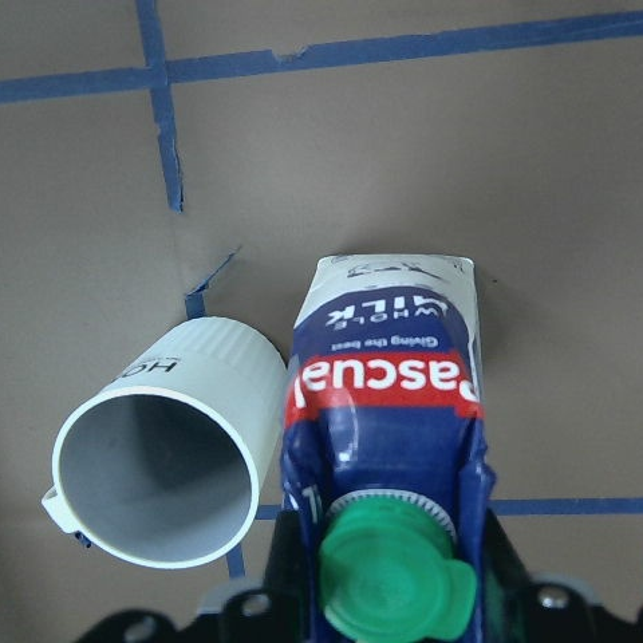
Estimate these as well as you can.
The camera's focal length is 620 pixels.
- Is the cup on the gripper's right or left side? Reply in plain English.
- To reach the cup, the hand has to go left.
- How far is the cup in front of your fingers, counting only the direction they point? Reply in plain English.
- Along the tool axis, the cup sits beyond the tool tip by 152 mm.
